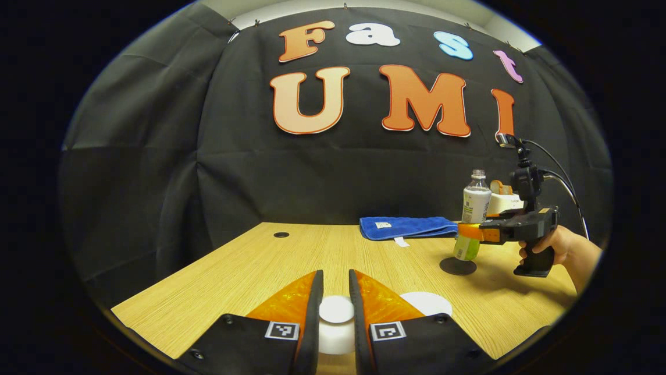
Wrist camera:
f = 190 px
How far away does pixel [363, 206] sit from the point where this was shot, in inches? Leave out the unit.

27.9

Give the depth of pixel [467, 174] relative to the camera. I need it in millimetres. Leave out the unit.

586

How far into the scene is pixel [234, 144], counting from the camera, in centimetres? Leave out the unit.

66.5

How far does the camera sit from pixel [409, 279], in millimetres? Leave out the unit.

331

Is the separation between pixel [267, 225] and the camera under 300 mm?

no

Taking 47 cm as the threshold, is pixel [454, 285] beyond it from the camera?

no

